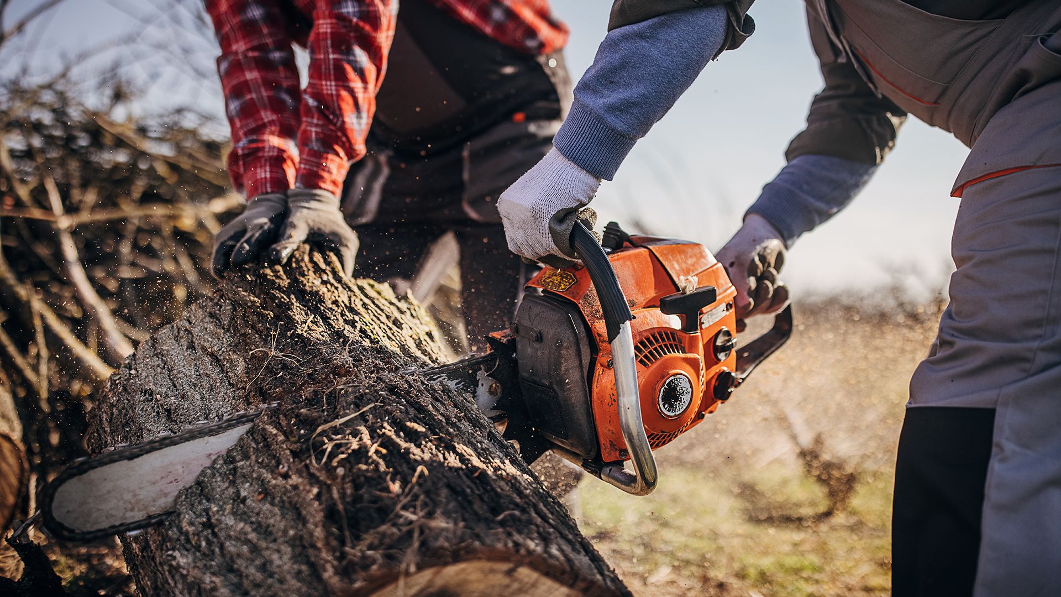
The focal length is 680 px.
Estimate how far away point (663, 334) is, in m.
0.783
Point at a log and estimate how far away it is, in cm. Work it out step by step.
Pixel: (332, 455)
Opposite edges: (129, 361), (625, 591)
Apparent span = √((625 - 129)² + (591 - 361)²) = 547 px
True span ≈ 48.6 cm
Distance from the camera = focal length × true span / apparent span = 680 × 48.6 / 547 = 60.4 cm
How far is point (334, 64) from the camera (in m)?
0.938
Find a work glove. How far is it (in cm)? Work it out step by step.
Pixel: (547, 209)
Opposite edges: (525, 258), (569, 160)
Apparent span = √((569 - 525)² + (258 - 160)²) = 107 px
True span ≈ 11.4 cm
Distance from the camera = focal length × true span / apparent span = 680 × 11.4 / 107 = 72.4 cm
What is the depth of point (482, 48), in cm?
109.4
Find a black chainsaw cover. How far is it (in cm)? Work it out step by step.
Pixel: (555, 371)
Opposite edges: (540, 297), (574, 451)
Apparent span = √((574 - 540)² + (451 - 297)²) = 158 px
True span ≈ 17.8 cm
Distance from the camera = focal length × true span / apparent span = 680 × 17.8 / 158 = 76.6 cm
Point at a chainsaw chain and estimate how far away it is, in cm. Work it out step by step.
Pixel: (125, 456)
Opposite edges: (42, 522), (278, 403)
Apparent span = √((278 - 42)² + (522 - 403)²) = 264 px
True span ≈ 23.1 cm
Distance from the camera = focal length × true span / apparent span = 680 × 23.1 / 264 = 59.5 cm
